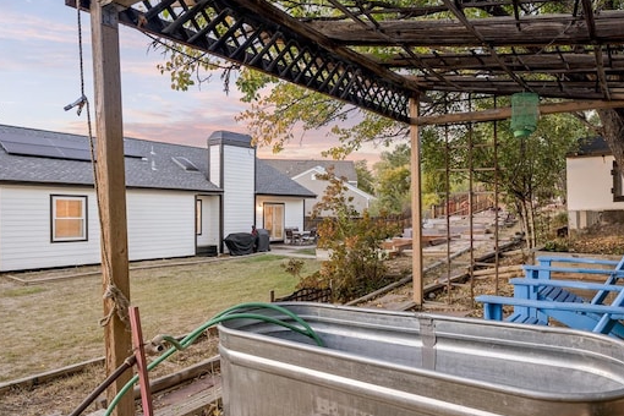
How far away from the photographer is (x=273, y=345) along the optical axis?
1.95m

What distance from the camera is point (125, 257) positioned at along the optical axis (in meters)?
2.46

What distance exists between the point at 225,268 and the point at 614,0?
33.2 feet

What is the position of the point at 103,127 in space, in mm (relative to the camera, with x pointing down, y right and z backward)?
(-423, -1105, -2400)

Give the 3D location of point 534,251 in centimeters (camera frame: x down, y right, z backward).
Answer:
(73, 371, -701)

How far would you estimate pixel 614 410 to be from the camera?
1241mm

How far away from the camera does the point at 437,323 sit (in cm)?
228

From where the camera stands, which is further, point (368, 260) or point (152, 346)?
point (368, 260)

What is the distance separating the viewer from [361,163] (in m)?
39.6

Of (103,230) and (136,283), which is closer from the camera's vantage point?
(103,230)

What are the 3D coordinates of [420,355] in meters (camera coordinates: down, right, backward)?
(0.81, 0.60, -2.32)

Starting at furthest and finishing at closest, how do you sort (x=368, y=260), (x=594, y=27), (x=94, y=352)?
(x=368, y=260)
(x=94, y=352)
(x=594, y=27)

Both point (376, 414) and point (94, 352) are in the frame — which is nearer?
point (376, 414)

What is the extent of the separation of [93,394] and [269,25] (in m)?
2.75

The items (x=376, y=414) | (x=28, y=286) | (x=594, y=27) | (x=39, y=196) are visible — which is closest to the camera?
(x=376, y=414)

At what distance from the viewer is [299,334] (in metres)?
2.71

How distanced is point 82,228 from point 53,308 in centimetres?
575

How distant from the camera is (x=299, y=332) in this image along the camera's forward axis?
260 cm

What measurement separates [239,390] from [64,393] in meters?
2.57

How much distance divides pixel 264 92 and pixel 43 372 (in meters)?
5.39

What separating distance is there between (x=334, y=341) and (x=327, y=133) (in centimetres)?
737

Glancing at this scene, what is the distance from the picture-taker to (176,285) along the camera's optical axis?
372 inches

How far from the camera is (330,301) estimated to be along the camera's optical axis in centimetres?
660
